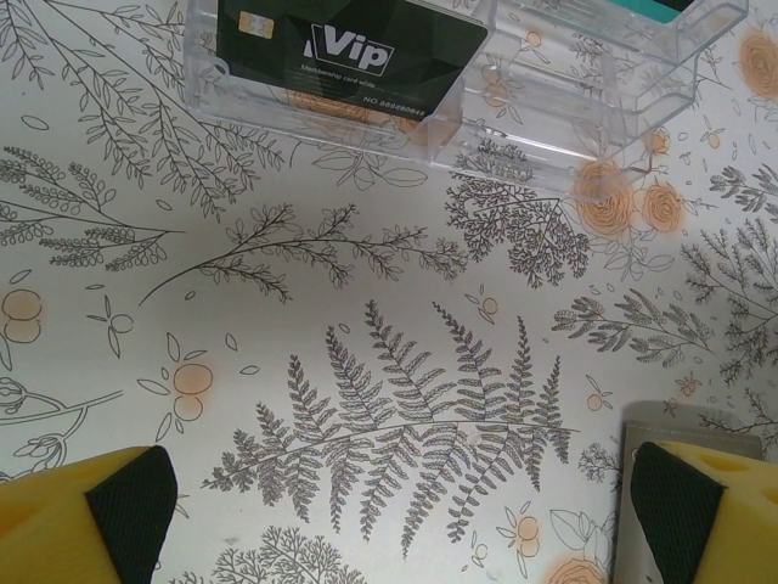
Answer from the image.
Using the gripper's own axes, the move from the fingertips to the black VIP card at [353, 54] is 2 cm left, 8 cm up and 12 cm forward.
